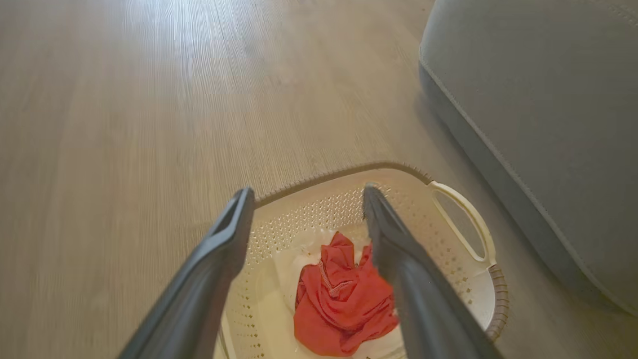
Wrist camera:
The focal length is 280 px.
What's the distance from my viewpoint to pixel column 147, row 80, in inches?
about 24.9 inches
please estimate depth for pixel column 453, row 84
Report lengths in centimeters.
about 48.8 centimeters
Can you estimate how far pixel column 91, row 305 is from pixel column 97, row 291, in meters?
about 0.019 meters
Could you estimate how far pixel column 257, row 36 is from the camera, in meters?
about 0.756 meters
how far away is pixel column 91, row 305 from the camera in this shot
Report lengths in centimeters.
about 39.1 centimeters
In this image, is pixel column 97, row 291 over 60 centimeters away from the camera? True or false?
false
